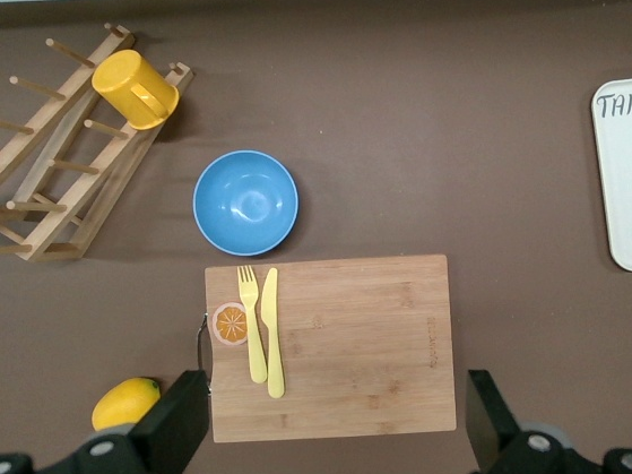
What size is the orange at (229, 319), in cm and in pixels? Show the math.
True span ≈ 5.6 cm
Endpoints: (229, 302), (229, 344)
Apparent span = 344 - 302 = 42 px
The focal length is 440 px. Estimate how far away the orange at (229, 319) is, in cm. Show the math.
Depth = focal length × true span / apparent span = 440 × 5.6 / 42 = 58.7 cm
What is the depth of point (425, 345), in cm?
58.9
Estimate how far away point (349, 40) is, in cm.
62.0
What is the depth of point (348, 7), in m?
0.62
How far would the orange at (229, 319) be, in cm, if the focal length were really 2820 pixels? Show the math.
Depth = focal length × true span / apparent span = 2820 × 5.6 / 42 = 376.0 cm
